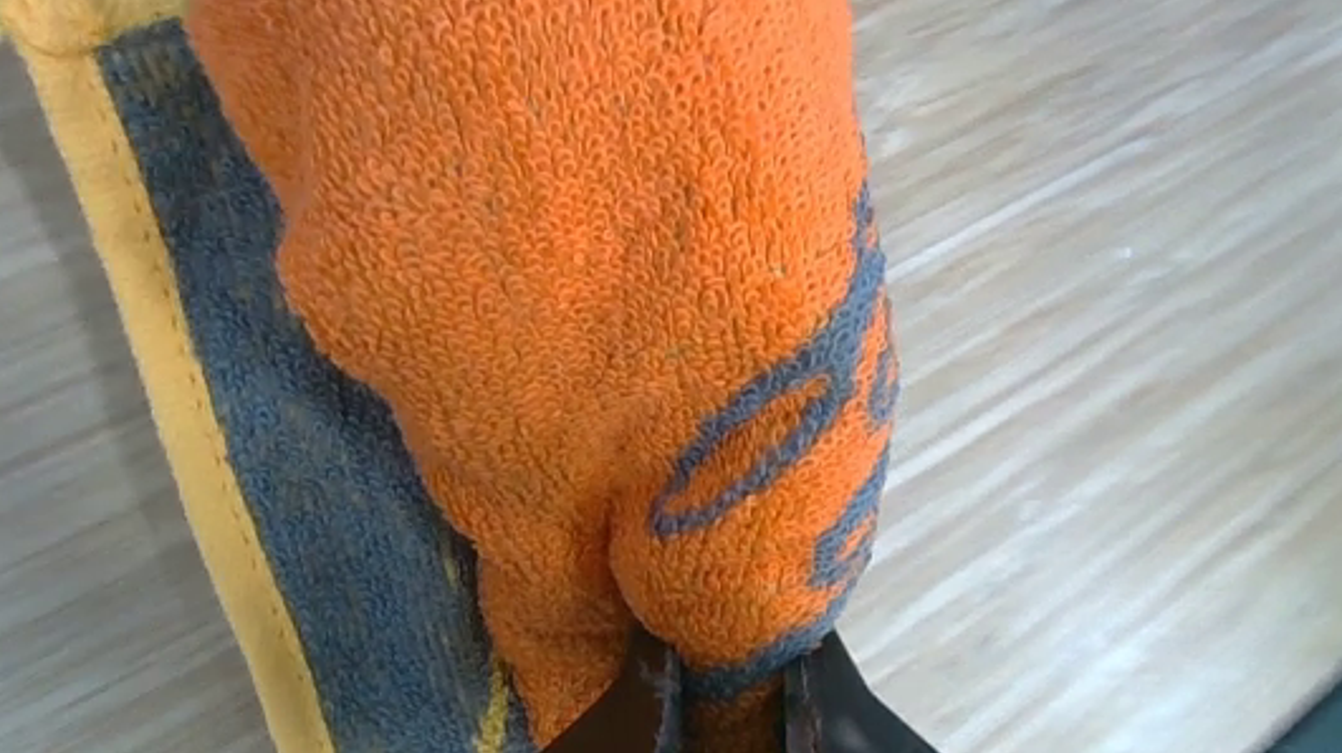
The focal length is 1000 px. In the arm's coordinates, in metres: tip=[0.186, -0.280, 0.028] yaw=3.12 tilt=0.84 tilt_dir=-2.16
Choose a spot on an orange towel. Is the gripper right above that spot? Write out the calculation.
Orange towel: at (549, 127)
Where the gripper would land: (683, 594)
Gap right in the picture ≈ -0.039 m
Gap up in the picture ≈ 0.063 m
Picture right, in the arm's axes = (cos(yaw), sin(yaw)) = (cos(3.12), sin(3.12)) = (-1.000, 0.022)
Picture up, in the arm's axes = (-sin(yaw), cos(yaw)) = (-0.022, -1.000)
Move = gap right × picture right + gap up × picture up = -0.039 × (-1.000, 0.022) + 0.063 × (-0.022, -1.000) = (0.038, -0.064) m
Goal = tip + move = (0.186, -0.280) + (0.038, -0.064) = (0.224, -0.344) m
Distance to move = √(0.038² + (-0.064)²) = 0.074 m
Lined up (within 0.02 m)? 0.074 ≥ 0.02, so no
